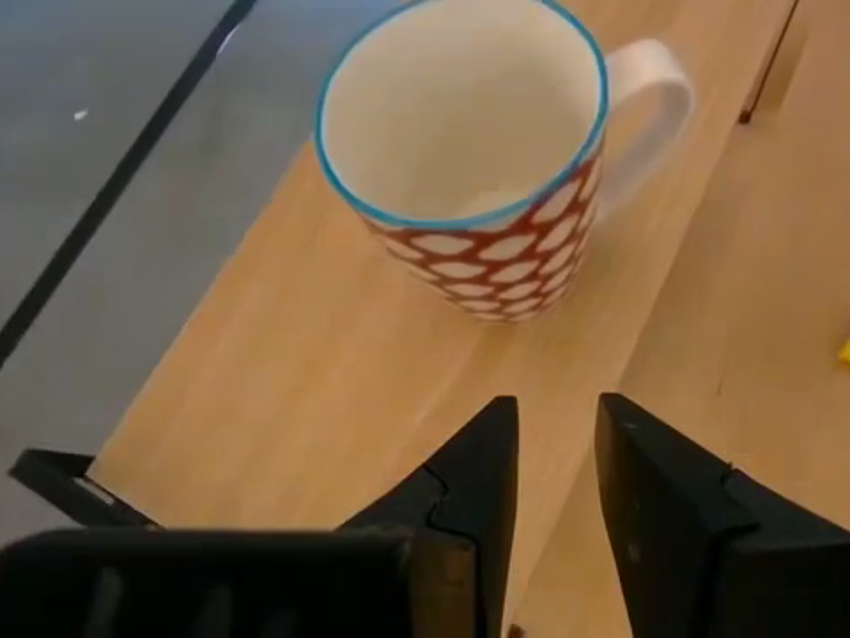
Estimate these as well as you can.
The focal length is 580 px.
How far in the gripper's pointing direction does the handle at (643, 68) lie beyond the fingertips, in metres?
0.090 metres
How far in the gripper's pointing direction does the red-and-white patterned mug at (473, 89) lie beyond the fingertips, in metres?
0.102 metres
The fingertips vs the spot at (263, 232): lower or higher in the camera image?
lower
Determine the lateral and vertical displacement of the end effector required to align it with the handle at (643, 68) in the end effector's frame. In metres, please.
0.031 metres to the right / 0.069 metres up
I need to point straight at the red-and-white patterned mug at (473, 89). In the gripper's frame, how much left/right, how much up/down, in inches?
0.8 inches to the left / 2.5 inches up
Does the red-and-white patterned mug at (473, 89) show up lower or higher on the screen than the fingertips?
higher
